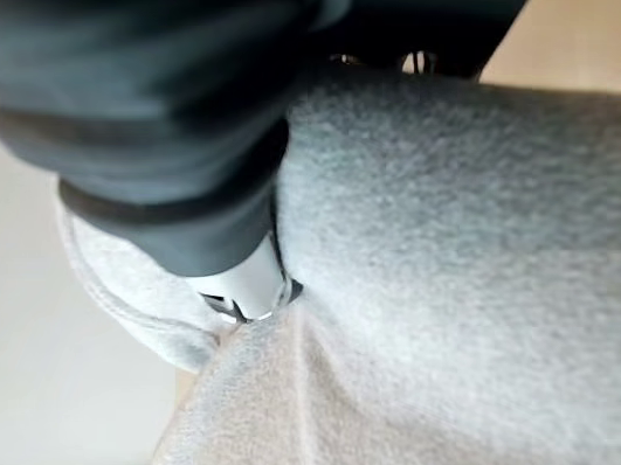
**Question:** is the spot at [144, 213] closer than 0.04 meters to the camera
[1] No [2] Yes
**Answer:** [1] No

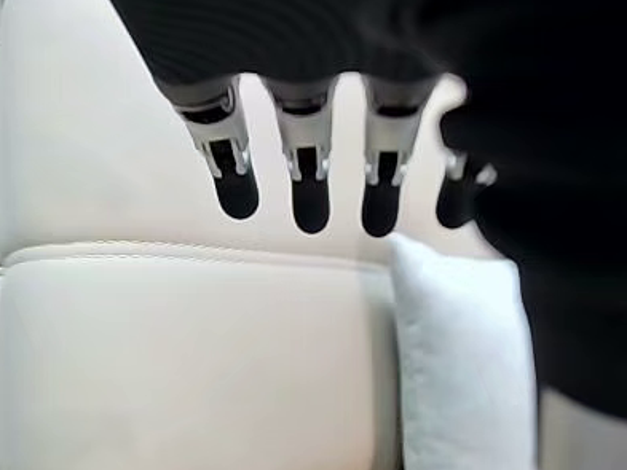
**Question:** is the spot at [326, 381] closer than 0.3 meters to the camera
[1] Yes [2] No
**Answer:** [2] No

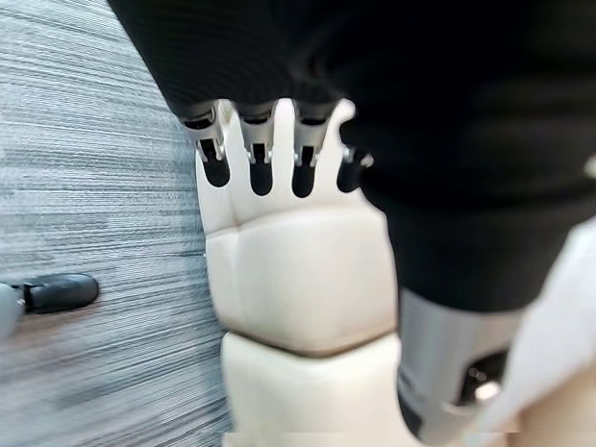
**Question:** is the spot at [104, 113] closer than 0.3 meters to the camera
[1] Yes [2] No
**Answer:** [2] No

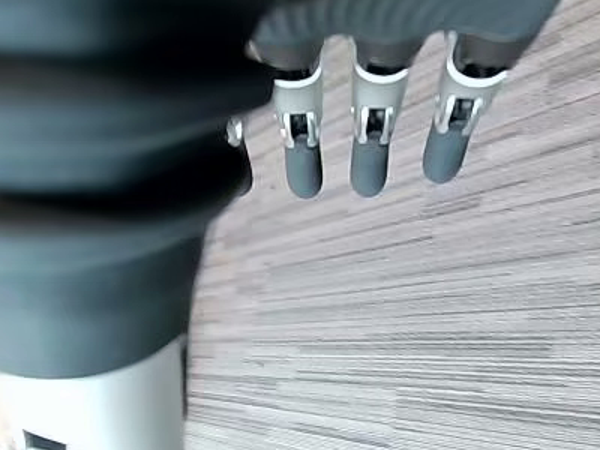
**Question:** is the spot at [497, 60] closer than 0.06 meters to the camera
[1] Yes [2] No
**Answer:** [2] No

